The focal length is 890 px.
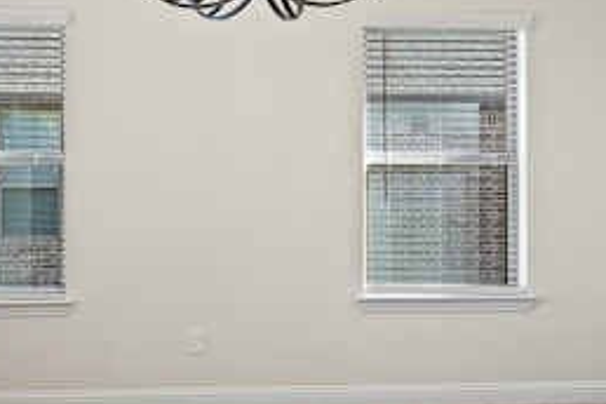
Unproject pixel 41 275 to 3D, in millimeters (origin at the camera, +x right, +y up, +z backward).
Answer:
(-1308, -369, -4361)

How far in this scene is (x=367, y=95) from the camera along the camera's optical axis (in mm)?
4559

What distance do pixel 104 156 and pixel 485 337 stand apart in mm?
2109

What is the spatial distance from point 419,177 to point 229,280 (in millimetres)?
1112

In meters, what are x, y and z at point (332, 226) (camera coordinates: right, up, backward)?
(0.14, -0.12, -4.45)

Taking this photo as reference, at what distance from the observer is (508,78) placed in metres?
4.69

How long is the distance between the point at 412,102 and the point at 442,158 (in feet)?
1.07

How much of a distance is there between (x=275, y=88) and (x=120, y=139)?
31.5 inches

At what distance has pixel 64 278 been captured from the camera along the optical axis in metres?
4.31

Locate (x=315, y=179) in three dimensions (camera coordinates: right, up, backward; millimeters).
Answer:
(57, 109, -4443)

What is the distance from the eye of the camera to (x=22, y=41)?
4.33 metres

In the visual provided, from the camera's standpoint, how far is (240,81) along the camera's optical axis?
4.38m

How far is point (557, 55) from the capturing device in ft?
15.2

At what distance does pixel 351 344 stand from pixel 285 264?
0.52m

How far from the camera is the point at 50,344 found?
169 inches

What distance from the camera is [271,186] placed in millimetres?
4406

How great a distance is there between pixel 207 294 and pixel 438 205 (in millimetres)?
1269

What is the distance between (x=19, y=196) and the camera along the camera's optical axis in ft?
14.2
